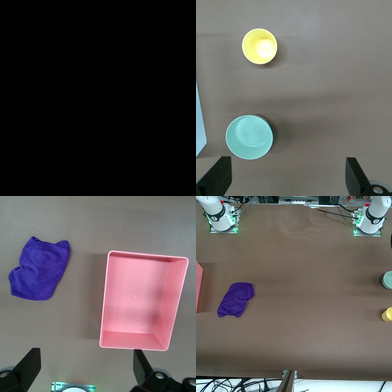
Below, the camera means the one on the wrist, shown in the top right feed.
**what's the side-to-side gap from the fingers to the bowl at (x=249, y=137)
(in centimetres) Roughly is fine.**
left by 13 cm

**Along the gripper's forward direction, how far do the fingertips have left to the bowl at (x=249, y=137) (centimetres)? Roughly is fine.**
approximately 35 cm

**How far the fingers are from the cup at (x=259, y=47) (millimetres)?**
approximately 376 mm

